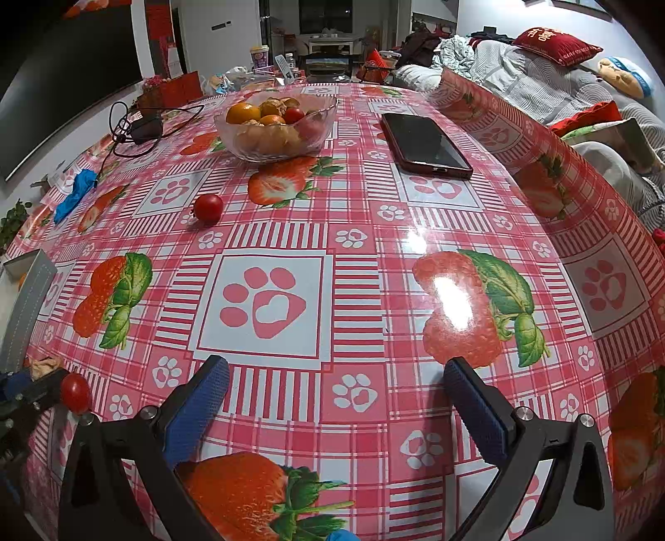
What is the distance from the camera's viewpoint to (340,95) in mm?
380

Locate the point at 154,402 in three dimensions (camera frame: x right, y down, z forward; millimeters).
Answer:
(-91, 59, 95)

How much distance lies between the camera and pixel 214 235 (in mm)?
161

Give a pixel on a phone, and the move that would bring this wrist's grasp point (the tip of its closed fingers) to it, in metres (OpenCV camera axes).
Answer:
(423, 143), offset (0.091, -0.184, 0.099)

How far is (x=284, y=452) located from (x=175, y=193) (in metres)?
0.23

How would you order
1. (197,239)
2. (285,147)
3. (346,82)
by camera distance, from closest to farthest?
(197,239)
(285,147)
(346,82)

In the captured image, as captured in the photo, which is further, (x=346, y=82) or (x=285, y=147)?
(x=346, y=82)

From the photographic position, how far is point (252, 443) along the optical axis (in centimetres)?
9.0

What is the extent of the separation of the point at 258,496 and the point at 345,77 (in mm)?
919

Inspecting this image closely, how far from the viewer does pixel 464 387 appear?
0.09 metres

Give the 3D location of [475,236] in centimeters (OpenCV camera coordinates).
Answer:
(10.0, -3.5, 16.1)

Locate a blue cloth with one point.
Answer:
[77, 192]

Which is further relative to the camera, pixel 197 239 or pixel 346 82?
pixel 346 82

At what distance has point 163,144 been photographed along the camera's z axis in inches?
11.54

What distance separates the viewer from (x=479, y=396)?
0.07m

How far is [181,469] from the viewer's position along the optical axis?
78 mm

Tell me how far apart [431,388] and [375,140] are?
0.825ft

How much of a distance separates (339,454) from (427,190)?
19.4 centimetres

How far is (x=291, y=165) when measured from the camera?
213mm
